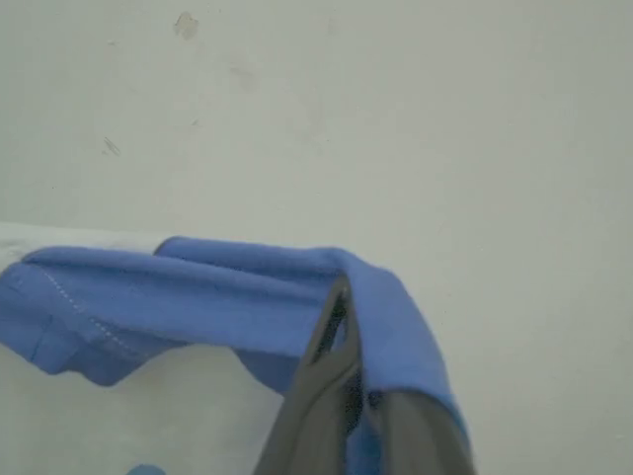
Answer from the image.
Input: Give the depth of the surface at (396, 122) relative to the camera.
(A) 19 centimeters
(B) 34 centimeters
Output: B
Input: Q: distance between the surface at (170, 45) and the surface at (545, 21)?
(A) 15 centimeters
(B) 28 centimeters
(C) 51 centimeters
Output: B
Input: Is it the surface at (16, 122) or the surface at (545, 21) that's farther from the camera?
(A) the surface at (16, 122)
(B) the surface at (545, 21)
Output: A
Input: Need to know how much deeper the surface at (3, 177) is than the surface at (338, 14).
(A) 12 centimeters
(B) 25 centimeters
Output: A
